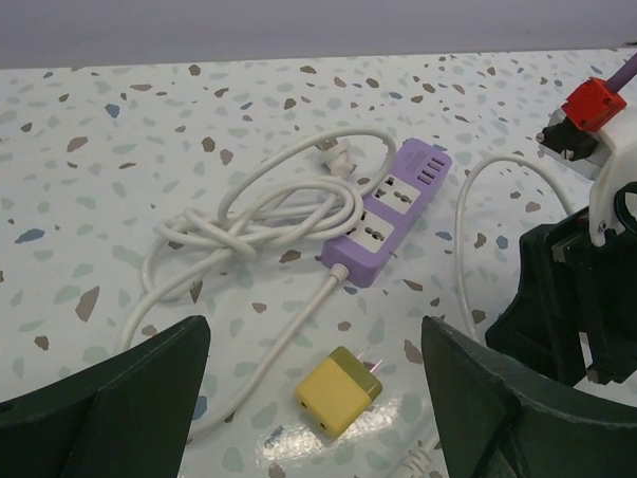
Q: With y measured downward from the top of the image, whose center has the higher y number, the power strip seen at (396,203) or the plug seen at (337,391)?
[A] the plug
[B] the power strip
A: A
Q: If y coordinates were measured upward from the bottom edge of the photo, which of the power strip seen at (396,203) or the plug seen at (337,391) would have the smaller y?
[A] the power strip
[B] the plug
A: B
